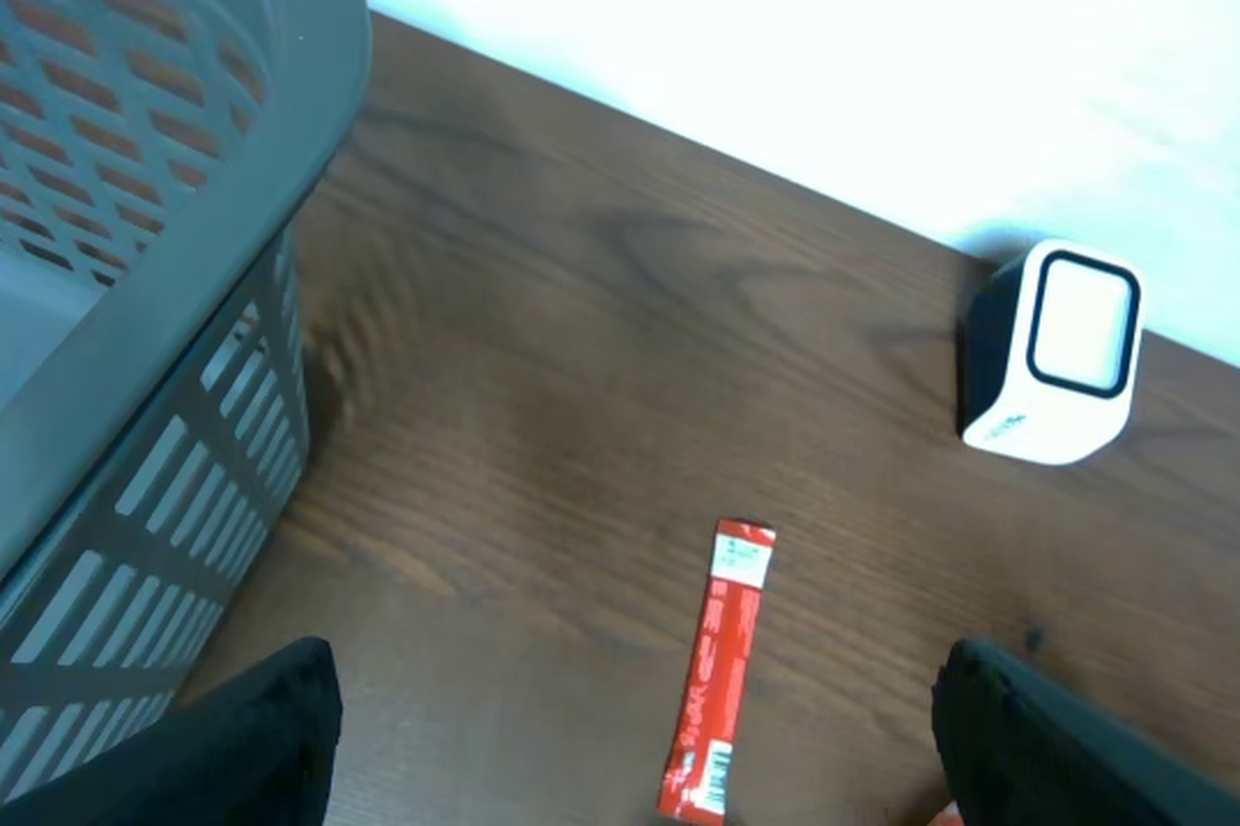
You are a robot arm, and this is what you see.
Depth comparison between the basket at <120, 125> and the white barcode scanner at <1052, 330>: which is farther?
the white barcode scanner

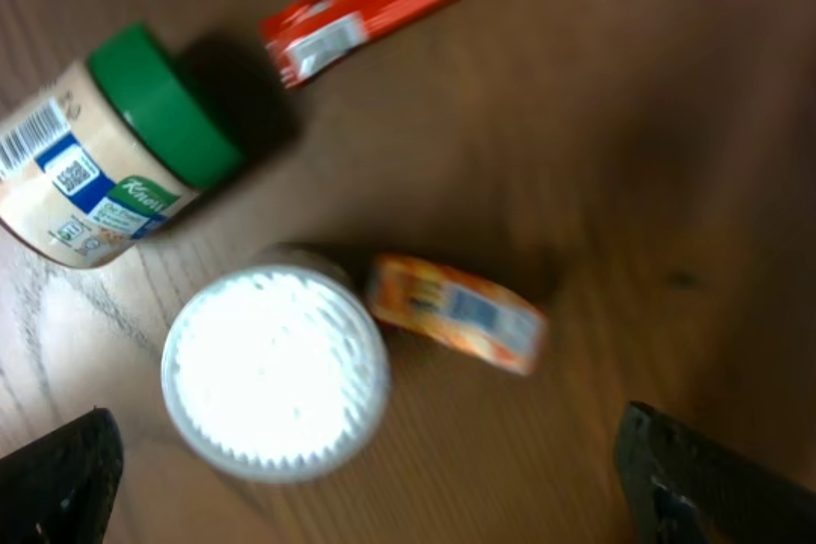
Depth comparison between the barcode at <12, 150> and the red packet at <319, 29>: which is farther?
the red packet

